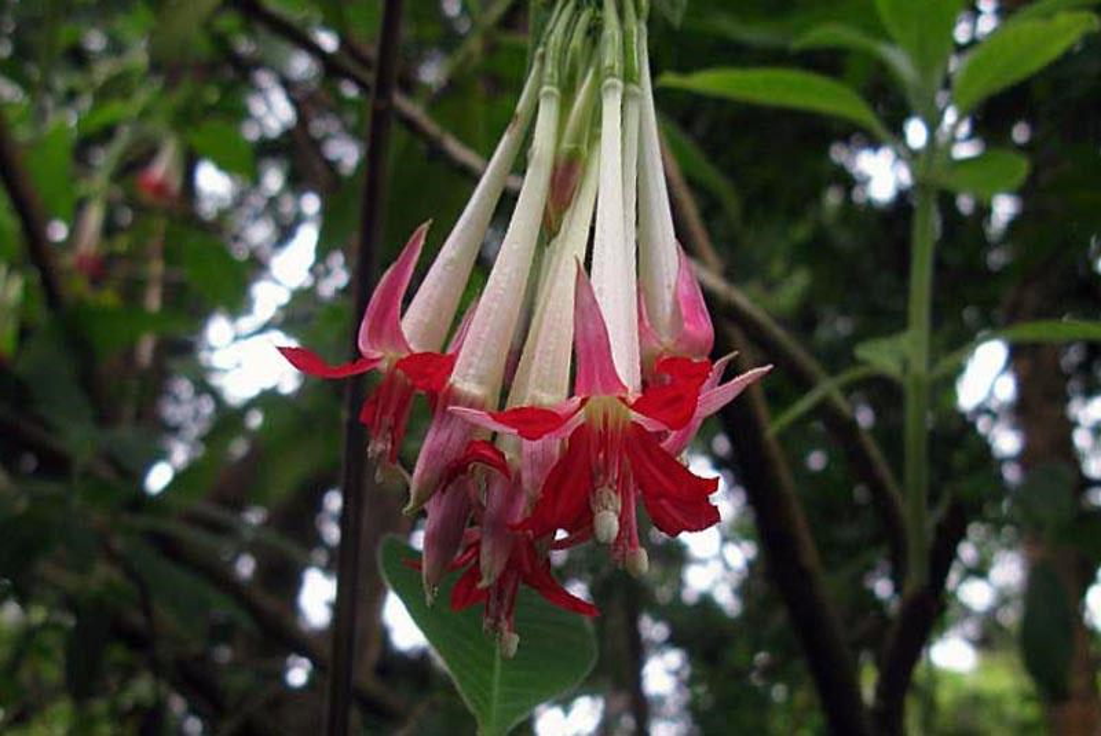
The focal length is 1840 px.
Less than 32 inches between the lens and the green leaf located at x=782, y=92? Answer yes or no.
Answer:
Yes.
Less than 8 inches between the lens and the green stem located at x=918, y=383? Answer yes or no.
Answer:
No.
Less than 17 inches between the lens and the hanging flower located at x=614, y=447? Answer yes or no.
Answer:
Yes.
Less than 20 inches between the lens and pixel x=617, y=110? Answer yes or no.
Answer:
Yes.
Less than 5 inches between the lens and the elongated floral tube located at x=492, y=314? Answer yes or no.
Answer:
No.
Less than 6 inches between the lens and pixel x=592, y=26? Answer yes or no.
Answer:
No.
